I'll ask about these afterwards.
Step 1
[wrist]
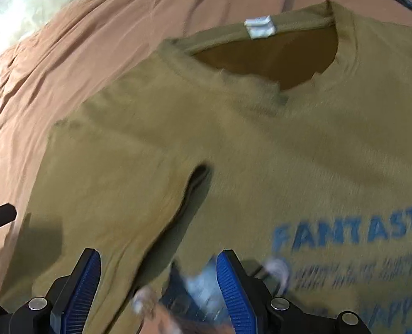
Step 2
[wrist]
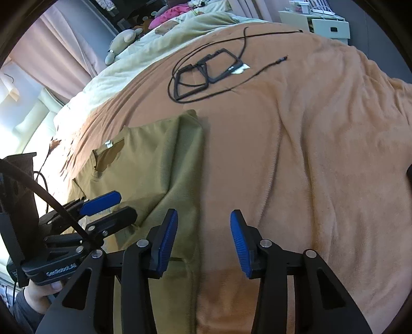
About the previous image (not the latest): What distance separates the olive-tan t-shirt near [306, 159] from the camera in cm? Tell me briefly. Roughly 14.4 cm from the viewpoint.
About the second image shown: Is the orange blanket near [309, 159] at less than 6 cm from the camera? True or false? False.
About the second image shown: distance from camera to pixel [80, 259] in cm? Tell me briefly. Pixel [80, 259] sits about 7.7 cm away.
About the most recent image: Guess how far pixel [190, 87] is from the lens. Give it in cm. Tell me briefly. It's roughly 33.2 cm from the lens.
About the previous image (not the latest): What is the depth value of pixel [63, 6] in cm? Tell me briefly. That's 46.6 cm.
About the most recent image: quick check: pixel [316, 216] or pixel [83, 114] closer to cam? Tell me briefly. Pixel [316, 216] sits closer.
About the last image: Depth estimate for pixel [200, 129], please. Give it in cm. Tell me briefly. Depth: 22.5 cm.
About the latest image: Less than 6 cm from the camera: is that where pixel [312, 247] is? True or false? False.
